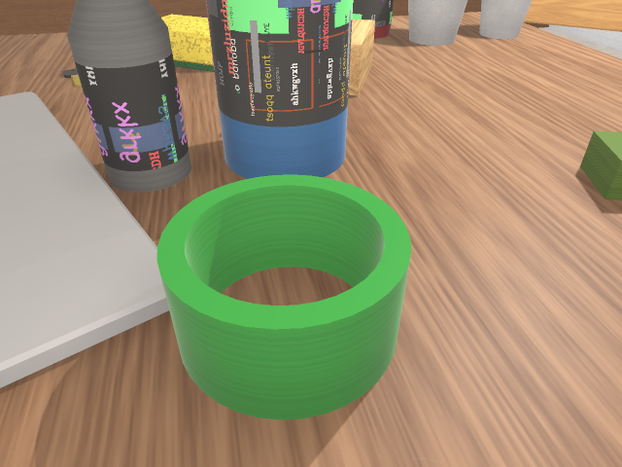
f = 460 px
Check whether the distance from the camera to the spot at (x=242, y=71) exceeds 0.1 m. yes
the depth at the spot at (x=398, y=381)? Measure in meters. Judging by eye, the spot at (x=398, y=381) is 0.182 m from the camera.
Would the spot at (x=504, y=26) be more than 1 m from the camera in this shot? no
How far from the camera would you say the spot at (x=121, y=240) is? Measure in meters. The depth of the spot at (x=121, y=240) is 0.236 m.
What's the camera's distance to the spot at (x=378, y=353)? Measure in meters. The camera sees the spot at (x=378, y=353) at a depth of 0.170 m.
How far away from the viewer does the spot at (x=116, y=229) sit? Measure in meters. In this image, the depth of the spot at (x=116, y=229) is roughly 0.244 m.
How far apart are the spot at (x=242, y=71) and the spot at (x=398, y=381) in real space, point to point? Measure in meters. The actual distance between the spot at (x=242, y=71) and the spot at (x=398, y=381) is close to 0.189 m.
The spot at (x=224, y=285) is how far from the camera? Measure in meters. The estimated depth of the spot at (x=224, y=285) from the camera is 0.223 m.
